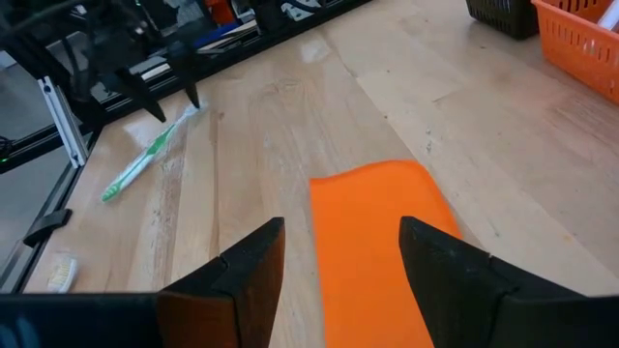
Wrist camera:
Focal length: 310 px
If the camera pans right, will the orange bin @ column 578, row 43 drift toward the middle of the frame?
yes
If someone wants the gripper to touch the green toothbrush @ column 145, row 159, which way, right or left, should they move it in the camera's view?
left
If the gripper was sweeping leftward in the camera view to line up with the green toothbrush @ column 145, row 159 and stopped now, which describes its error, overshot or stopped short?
stopped short
